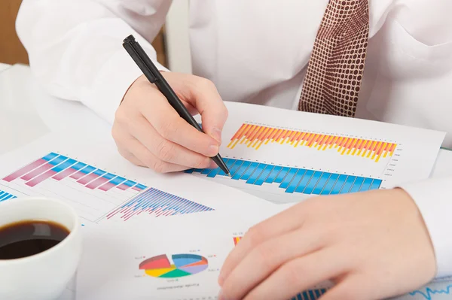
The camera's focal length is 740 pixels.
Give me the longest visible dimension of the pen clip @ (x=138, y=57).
~40 millimetres.

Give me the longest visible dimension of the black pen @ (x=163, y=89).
~134 millimetres.

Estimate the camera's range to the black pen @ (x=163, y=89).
~582 millimetres.

